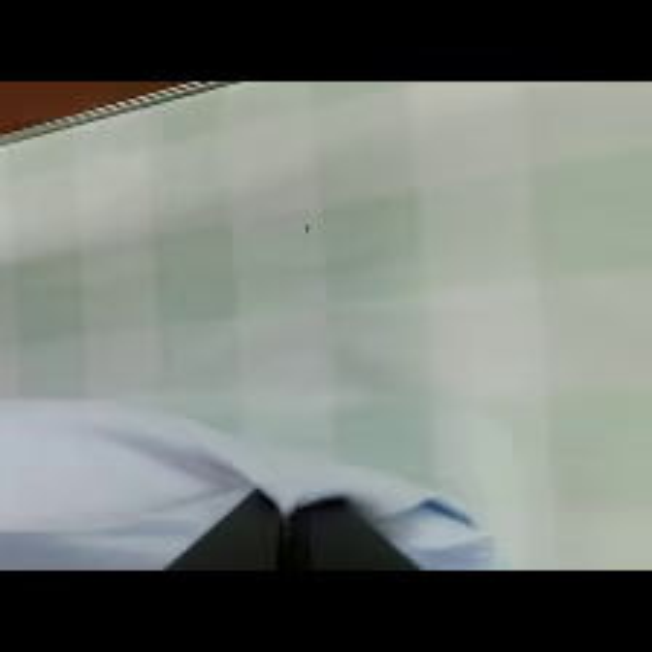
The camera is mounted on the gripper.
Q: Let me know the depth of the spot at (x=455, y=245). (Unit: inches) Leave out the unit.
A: 10.2
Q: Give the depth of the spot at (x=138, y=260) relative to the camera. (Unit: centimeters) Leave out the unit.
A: 31.3
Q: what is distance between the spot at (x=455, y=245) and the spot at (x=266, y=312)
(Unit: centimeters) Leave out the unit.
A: 8.3
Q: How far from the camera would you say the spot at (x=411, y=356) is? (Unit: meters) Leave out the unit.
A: 0.261
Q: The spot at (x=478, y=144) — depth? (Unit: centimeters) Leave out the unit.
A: 25.6
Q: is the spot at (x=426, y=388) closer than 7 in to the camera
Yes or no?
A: no
